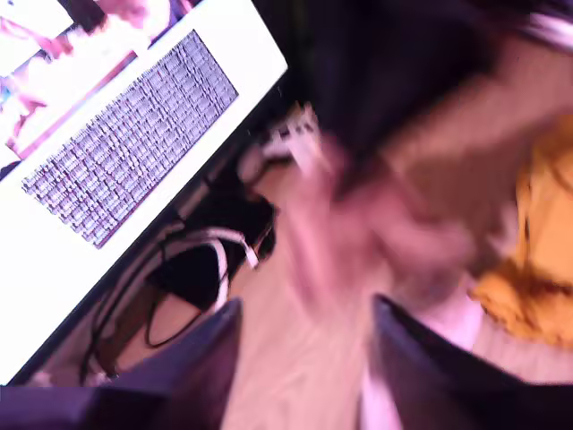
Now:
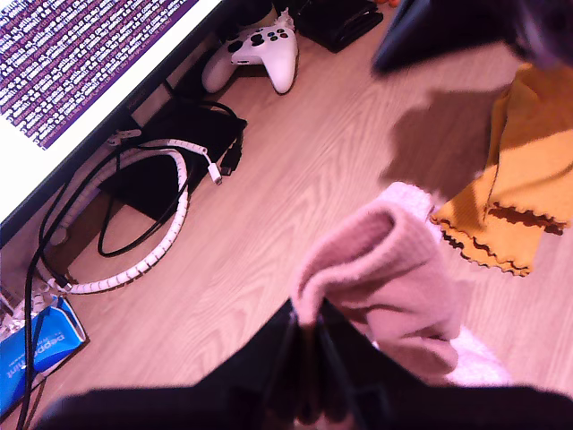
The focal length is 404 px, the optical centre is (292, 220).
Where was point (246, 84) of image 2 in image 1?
[277, 173]
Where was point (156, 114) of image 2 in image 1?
[196, 207]
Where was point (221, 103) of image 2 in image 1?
[255, 192]
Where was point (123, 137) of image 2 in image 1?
[167, 232]
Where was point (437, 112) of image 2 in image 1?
[461, 189]
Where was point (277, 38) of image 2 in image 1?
[304, 132]
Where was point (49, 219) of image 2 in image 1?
[101, 315]
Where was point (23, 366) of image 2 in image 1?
out of view
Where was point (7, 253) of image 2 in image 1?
[61, 350]
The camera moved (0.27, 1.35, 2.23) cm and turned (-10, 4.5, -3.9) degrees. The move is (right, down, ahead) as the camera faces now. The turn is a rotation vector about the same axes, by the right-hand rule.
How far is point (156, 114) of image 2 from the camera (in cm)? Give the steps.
In image 1: (196, 207)
Lens distortion: small
With the camera's turn undone = (196, 207) rotated by (10, -4.5, 3.9) degrees = (163, 126)
Parallax in y = 126 - 114 = 12 px
Pixels from centre = 126 - 220 = -94 px
Depth = (focal length * move down - pixels from centre * move ahead) / parallax = (404 * 1.35 - (-94) * 2.23) / 12 = (545.4 - (-209.62)) / 12 = 755.02 / 12 = 62.9 cm
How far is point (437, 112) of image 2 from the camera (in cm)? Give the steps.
In image 1: (461, 189)
Lens distortion: small
With the camera's turn undone = (461, 189) rotated by (10, -4.5, 3.9) degrees = (433, 129)
Parallax in y = 129 - 112 = 17 px
Pixels from centre = 129 - 220 = -91 px
Depth = (focal length * move down - pixels from centre * move ahead) / parallax = (404 * 1.35 - (-91) * 2.23) / 17 = (545.4 - (-202.93)) / 17 = 748.33 / 17 = 44.0 cm
